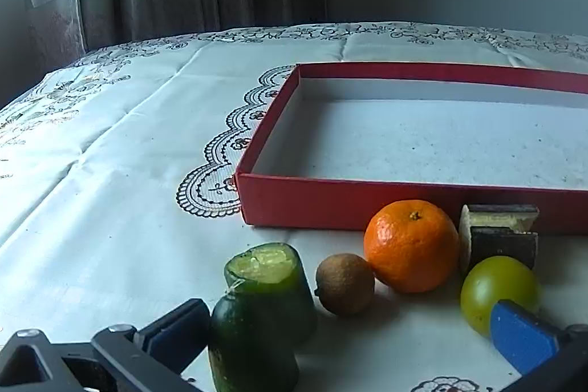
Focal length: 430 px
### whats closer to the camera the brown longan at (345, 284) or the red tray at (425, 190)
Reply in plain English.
Weighing the brown longan at (345, 284) against the red tray at (425, 190) for camera distance, the nearer is the brown longan.

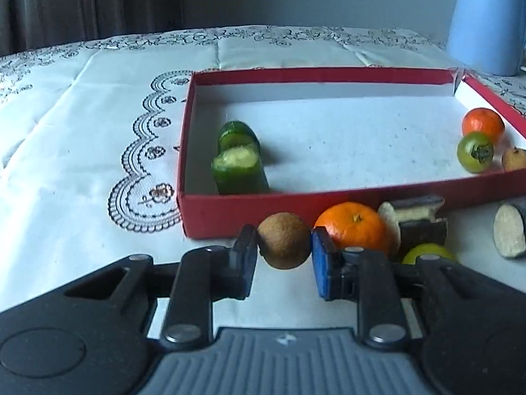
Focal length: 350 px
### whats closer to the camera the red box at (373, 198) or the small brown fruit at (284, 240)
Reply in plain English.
Weighing the red box at (373, 198) against the small brown fruit at (284, 240) for camera distance, the nearer is the small brown fruit.

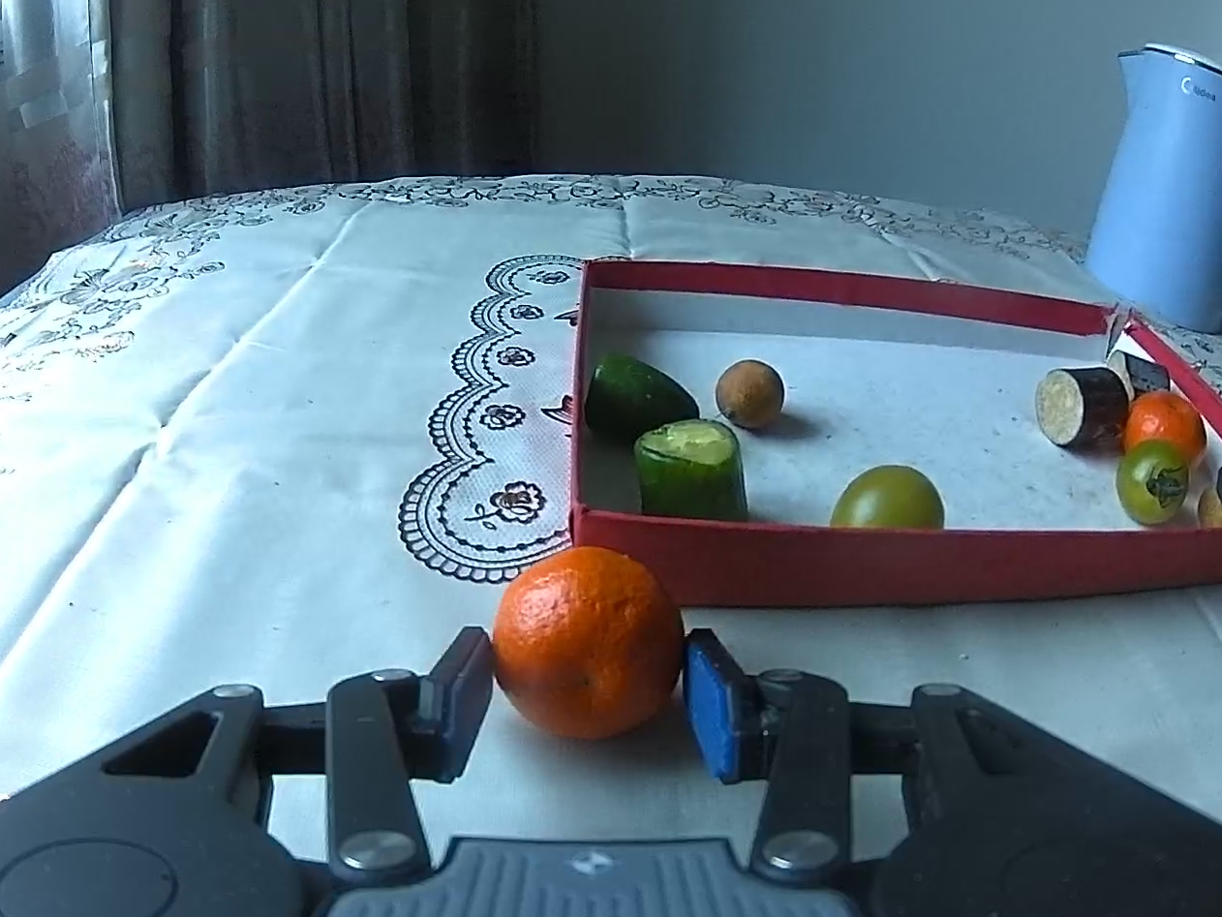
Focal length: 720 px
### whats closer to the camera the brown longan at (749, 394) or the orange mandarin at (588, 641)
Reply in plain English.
Weighing the brown longan at (749, 394) against the orange mandarin at (588, 641) for camera distance, the nearer is the orange mandarin.

